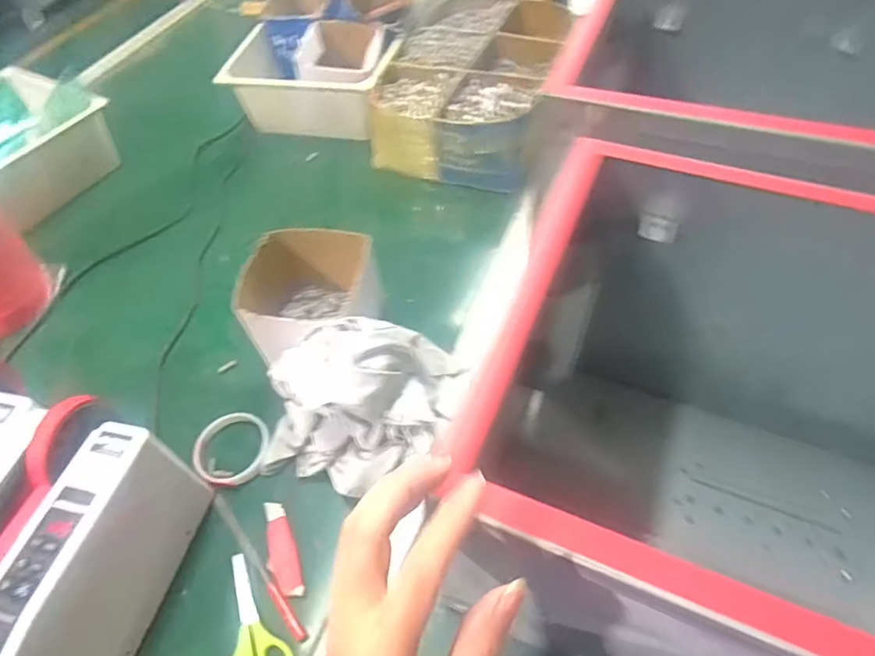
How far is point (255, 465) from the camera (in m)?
0.595
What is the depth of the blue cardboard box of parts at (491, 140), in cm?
85.4
